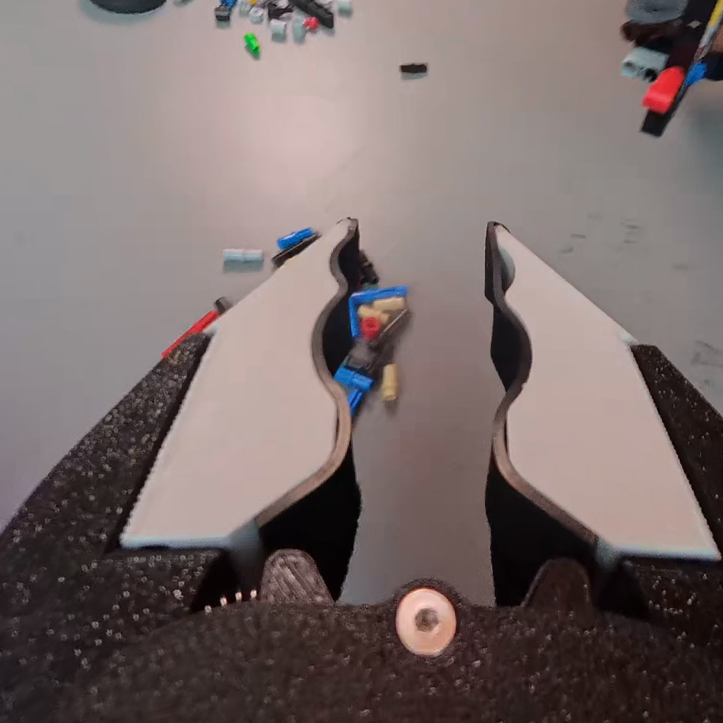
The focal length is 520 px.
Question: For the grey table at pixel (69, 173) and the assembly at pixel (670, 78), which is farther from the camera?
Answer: The grey table.

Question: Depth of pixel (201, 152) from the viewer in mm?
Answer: 245 mm.

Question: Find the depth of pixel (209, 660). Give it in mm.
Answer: 56 mm.

